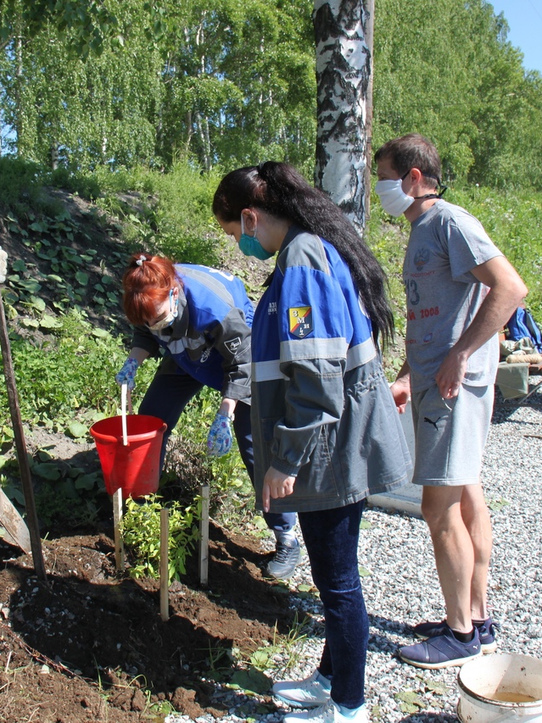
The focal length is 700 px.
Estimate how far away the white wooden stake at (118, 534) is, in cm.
301.0
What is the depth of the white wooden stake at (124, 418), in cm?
273.0
